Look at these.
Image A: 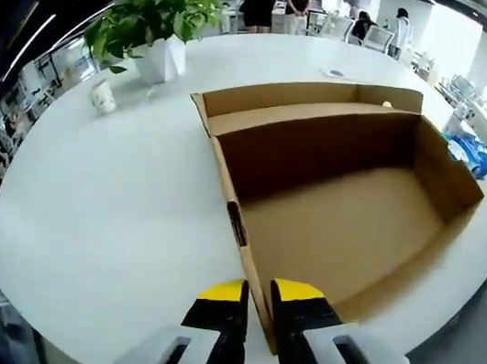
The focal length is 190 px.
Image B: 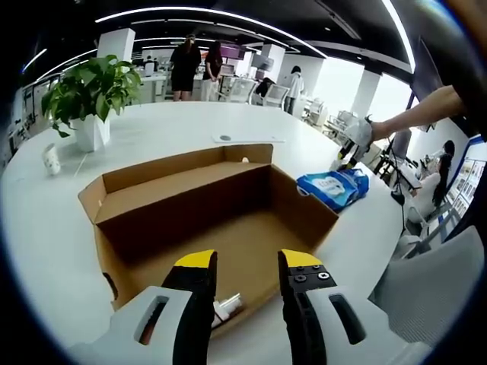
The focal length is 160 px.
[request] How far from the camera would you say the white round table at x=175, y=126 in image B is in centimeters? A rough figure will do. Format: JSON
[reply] {"value_cm": 55}
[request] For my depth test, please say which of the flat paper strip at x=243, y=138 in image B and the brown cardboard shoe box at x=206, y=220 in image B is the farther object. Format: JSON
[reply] {"value": "flat paper strip"}
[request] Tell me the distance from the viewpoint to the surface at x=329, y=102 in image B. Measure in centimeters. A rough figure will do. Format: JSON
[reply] {"value_cm": 422}
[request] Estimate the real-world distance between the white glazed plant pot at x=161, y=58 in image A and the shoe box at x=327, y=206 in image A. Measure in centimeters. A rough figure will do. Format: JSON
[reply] {"value_cm": 49}
